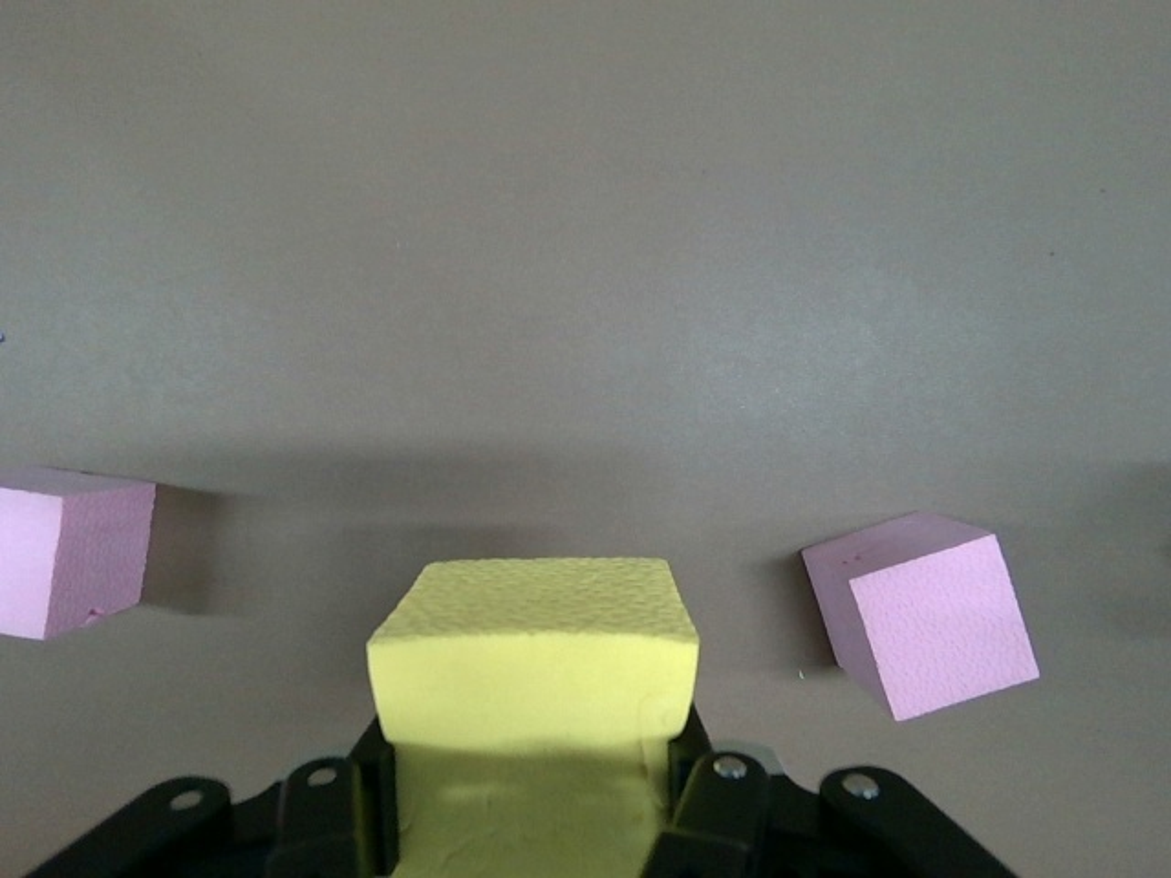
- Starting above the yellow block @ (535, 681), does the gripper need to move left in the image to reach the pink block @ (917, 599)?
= no
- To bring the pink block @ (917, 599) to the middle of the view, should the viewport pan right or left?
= right
